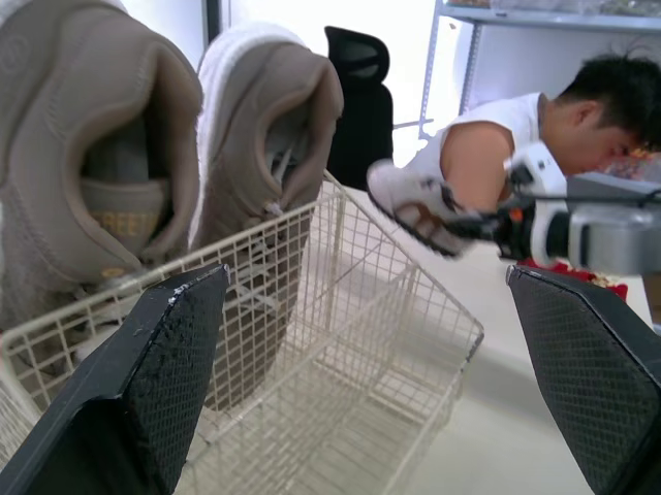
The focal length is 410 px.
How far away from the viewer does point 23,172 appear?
0.481 feet

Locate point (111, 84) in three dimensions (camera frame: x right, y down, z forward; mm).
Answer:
(-76, -56, 138)

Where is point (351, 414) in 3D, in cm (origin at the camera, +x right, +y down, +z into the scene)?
(1.7, 14.7, 35.7)

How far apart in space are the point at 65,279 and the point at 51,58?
0.082 meters

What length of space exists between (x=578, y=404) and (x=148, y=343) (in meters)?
0.075

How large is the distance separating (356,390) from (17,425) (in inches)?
11.06

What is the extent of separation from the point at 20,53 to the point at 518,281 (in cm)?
17.7

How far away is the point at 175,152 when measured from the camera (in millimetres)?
189

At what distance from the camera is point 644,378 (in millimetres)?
58

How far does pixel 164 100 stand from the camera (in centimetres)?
15.9

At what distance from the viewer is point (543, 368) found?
0.085 m

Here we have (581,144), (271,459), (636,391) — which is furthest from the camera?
(581,144)

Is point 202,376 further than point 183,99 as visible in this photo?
No

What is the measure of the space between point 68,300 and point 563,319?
186 mm

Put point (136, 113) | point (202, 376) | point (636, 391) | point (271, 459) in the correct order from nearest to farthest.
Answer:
point (636, 391) → point (202, 376) → point (136, 113) → point (271, 459)

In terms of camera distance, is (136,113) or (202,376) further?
(136,113)

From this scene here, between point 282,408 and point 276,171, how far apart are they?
213 millimetres

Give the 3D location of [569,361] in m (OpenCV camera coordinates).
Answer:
(0.044, 0.021, 0.075)

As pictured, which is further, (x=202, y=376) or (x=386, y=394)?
(x=386, y=394)

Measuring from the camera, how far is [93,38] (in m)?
0.138

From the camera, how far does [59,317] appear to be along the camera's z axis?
166 millimetres

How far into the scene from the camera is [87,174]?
17.0cm

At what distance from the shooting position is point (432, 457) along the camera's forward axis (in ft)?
1.079
